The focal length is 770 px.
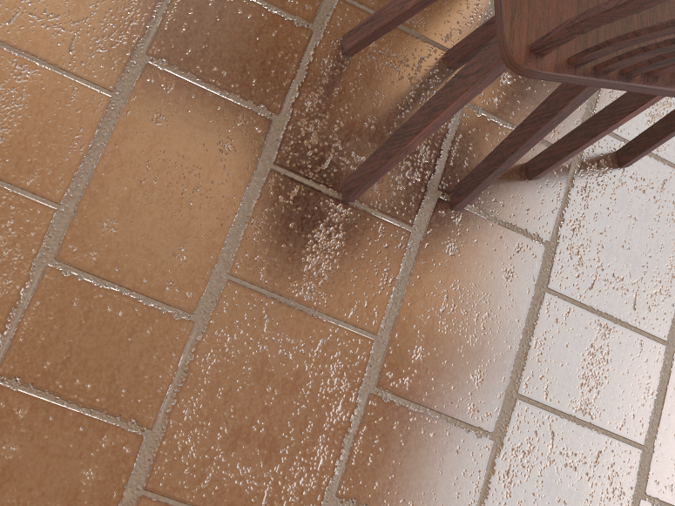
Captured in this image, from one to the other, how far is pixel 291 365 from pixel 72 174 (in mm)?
679

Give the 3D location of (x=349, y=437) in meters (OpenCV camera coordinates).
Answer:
(0.03, 0.45, 1.87)

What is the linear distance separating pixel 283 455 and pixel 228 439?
137 millimetres

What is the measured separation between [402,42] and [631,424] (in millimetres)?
1210

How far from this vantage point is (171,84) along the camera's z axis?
73.7 inches

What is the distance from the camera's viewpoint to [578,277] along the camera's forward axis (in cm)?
215

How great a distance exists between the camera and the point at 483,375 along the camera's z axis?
2.01 meters

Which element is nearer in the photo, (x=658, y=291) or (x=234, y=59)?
(x=234, y=59)

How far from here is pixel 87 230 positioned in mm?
1757

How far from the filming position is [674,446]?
2156 millimetres

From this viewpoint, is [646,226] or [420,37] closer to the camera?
[420,37]

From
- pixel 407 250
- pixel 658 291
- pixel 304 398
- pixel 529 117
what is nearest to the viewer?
pixel 529 117

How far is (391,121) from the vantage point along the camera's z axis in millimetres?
2042

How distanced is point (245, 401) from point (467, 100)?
0.86 m

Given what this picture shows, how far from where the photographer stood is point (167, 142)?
185 cm

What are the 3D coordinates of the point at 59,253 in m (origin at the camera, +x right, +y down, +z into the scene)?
(-0.63, 0.00, 1.73)

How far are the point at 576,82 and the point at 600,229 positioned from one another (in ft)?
3.50

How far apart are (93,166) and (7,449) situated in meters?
0.65

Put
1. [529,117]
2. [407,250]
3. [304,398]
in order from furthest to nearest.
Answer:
[407,250]
[304,398]
[529,117]

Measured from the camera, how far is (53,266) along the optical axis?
1.72m

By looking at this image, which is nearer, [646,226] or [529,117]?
[529,117]

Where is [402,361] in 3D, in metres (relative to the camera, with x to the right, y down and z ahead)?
(0.16, 0.27, 1.95)

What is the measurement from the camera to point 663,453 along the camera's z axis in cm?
214
